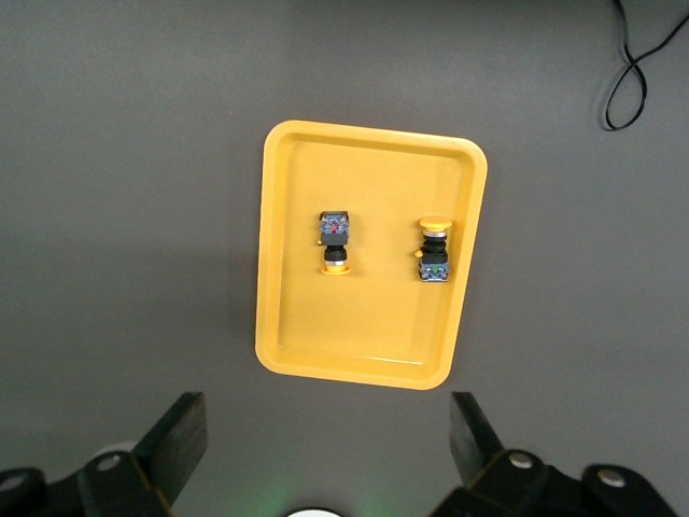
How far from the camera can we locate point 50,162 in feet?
1.776

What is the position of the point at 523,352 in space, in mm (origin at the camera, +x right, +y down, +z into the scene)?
(244, 129, 575)

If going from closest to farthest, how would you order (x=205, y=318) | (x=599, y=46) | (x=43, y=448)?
(x=599, y=46) → (x=205, y=318) → (x=43, y=448)

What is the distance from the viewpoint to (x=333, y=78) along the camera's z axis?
0.496m

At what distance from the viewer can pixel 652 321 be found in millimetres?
553

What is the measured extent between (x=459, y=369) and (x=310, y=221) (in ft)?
0.966

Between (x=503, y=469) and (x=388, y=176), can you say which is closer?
(x=503, y=469)

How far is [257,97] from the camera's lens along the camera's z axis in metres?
0.506

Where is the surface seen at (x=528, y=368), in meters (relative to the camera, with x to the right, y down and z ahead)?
(0.253, 0.153, 0.582)

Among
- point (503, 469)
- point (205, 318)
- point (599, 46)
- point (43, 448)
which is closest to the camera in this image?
point (503, 469)

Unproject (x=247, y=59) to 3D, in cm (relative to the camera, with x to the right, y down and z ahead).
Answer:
(-12.0, -24.0, 49.6)

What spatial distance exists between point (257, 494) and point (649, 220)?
27.27 inches

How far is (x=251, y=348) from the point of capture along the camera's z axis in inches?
23.49

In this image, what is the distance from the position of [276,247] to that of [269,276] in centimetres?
3.9

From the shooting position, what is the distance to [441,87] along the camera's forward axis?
19.36 inches

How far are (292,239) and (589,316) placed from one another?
41.1 centimetres

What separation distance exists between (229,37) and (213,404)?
1.653ft

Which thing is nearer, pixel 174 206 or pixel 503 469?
pixel 503 469

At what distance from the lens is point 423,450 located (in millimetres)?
627

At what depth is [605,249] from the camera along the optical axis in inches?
20.92

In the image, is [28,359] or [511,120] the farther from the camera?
[28,359]

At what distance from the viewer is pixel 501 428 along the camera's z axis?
1.999 feet

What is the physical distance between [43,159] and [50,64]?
0.119 m
